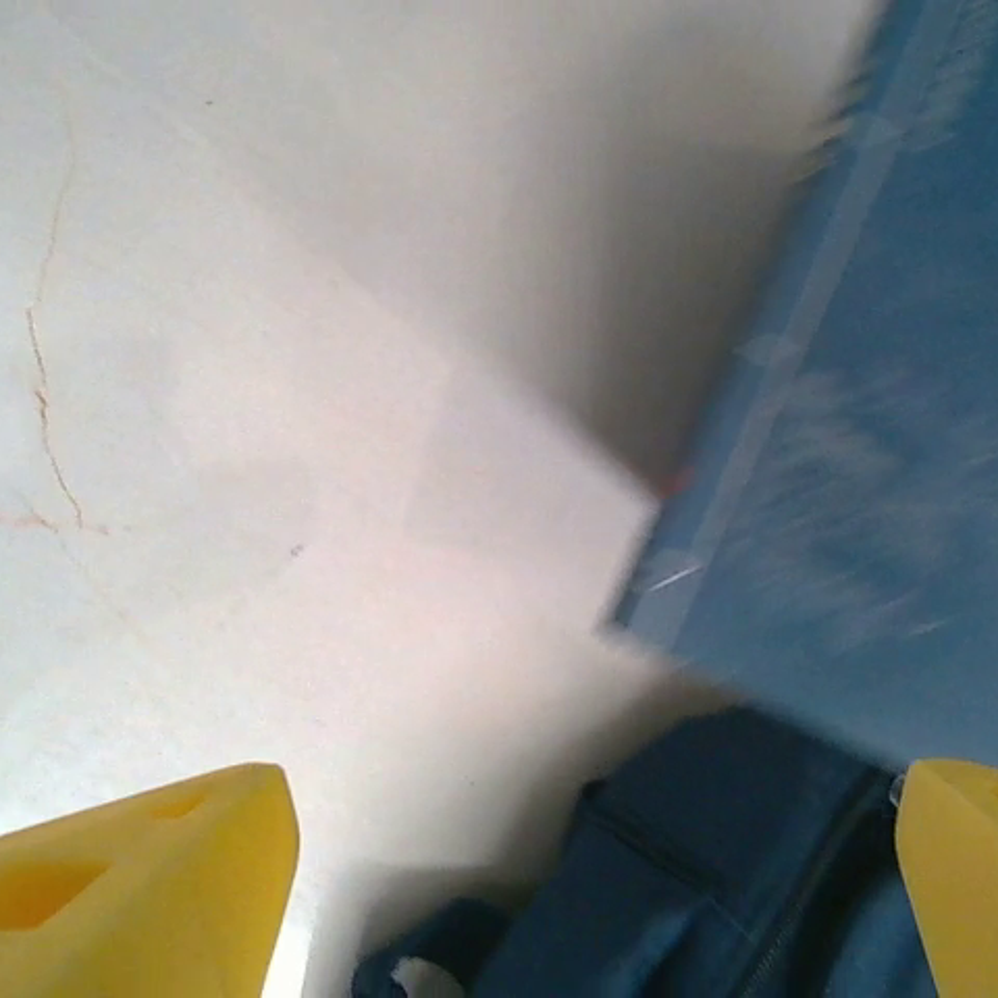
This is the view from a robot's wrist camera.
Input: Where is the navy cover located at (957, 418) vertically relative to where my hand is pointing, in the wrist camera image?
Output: Up 0.5 inches.
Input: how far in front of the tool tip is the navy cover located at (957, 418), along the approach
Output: Roughly 3.5 inches.
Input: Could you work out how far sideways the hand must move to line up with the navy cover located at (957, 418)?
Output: Right 2.9 inches.
